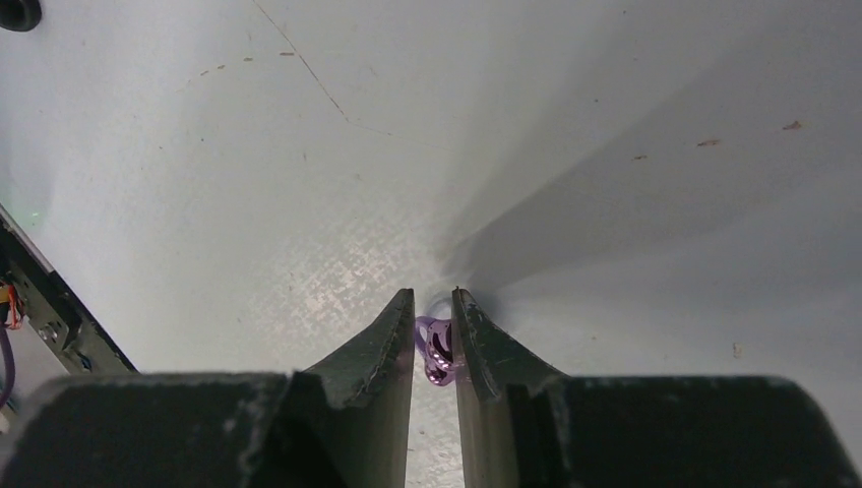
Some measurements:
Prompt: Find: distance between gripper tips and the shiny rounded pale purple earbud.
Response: Around 1.0 inches.

